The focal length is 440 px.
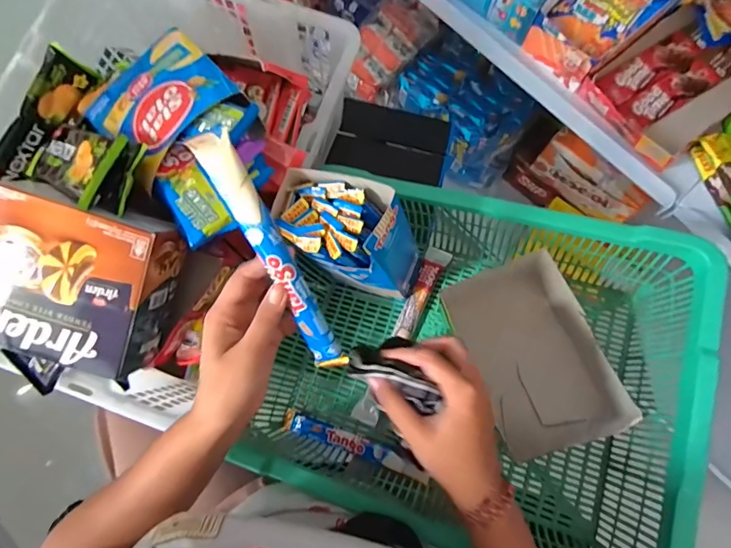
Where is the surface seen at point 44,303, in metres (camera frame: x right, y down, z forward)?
(-0.261, 0.024, 0.358)

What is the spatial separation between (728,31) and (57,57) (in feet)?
2.53

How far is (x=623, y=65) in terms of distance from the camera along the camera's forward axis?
0.56m

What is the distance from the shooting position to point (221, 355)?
30.9cm

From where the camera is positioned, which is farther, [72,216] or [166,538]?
[72,216]

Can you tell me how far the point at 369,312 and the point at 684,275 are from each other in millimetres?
348

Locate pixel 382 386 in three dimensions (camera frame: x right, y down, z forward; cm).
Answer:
(1.4, 9.2, 36.2)

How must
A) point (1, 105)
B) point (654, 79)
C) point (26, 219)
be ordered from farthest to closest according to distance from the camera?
point (654, 79) > point (1, 105) > point (26, 219)

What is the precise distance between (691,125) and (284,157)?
49.1 cm

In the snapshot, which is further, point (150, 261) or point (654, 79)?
point (654, 79)

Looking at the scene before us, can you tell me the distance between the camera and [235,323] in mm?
315

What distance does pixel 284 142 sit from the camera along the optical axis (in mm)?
457

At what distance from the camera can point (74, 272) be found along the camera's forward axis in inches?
14.03

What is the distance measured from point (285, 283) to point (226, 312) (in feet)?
0.17

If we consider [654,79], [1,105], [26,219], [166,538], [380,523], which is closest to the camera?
[166,538]

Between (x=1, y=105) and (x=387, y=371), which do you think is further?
(x=1, y=105)

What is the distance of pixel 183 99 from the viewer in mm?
399

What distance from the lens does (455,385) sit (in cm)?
34.0

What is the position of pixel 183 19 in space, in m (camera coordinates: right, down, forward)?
(-0.228, -0.318, 0.550)

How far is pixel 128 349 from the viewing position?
374 millimetres

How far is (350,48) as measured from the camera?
498 mm

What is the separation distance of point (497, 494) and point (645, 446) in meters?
0.21
